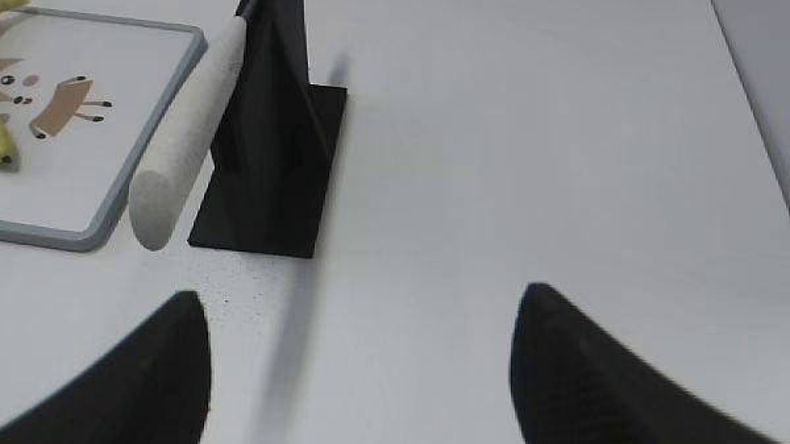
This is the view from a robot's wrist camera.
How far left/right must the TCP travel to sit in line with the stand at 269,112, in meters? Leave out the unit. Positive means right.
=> -0.051
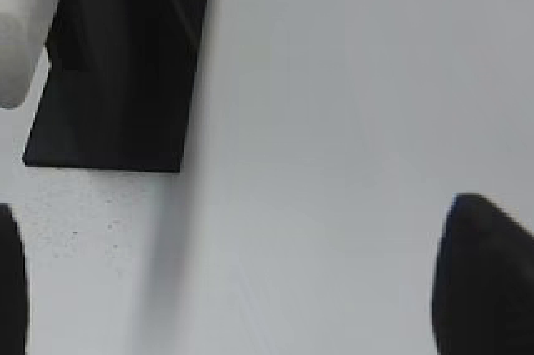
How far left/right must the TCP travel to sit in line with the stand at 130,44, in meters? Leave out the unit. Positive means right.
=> -0.048
